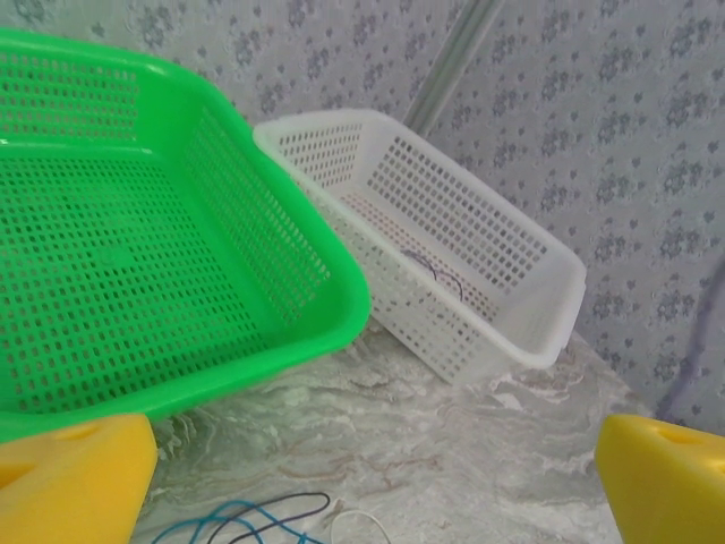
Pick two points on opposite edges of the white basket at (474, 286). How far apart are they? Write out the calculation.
Actual span: about 34.2 cm
Edges: (261, 124), (558, 353)
Span in pixels = sqrt((558 - 261)^2 + (353 - 124)^2) = 375 px
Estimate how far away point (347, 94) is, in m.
0.74
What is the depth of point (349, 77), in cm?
71.5
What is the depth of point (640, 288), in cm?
63.0
